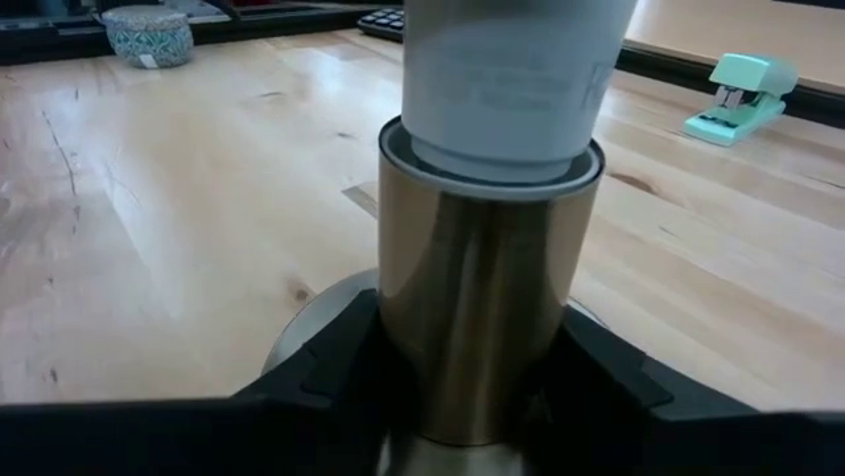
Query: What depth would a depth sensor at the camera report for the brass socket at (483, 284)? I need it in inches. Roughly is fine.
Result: approximately 3in
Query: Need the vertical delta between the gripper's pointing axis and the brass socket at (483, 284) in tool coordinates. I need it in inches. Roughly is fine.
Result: up by 1in
